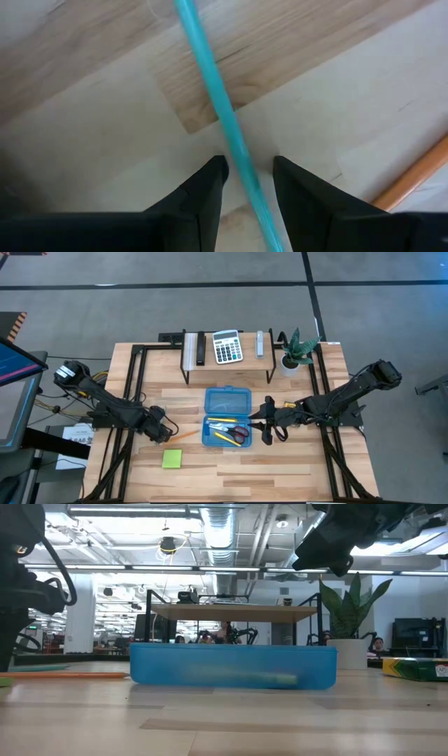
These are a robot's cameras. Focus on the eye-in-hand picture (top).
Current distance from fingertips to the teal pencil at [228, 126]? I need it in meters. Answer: ~0.026 meters
